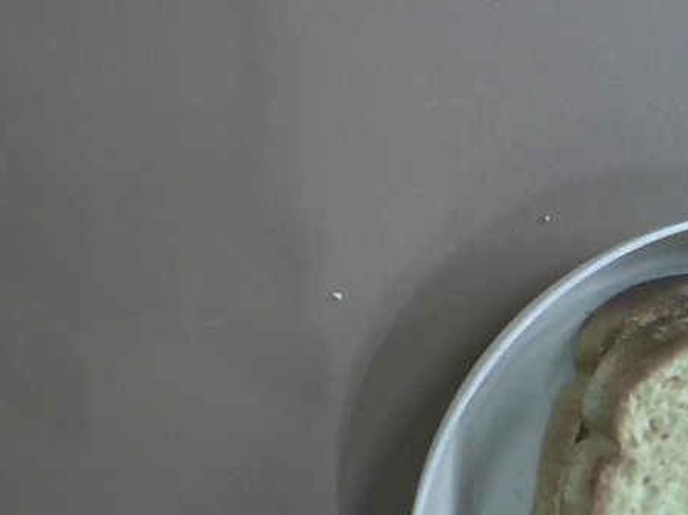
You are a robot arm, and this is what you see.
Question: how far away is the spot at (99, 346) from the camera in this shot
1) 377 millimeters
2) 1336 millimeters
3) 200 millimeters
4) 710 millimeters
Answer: 3

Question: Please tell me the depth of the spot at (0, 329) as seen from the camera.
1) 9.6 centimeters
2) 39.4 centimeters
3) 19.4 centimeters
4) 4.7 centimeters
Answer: 3

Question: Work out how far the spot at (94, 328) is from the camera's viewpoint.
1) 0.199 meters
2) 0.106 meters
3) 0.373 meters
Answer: 1

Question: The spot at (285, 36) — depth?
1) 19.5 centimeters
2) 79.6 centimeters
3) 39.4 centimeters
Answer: 1

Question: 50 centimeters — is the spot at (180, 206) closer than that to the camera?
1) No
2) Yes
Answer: 2

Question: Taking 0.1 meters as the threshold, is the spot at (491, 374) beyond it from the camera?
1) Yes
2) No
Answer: 1

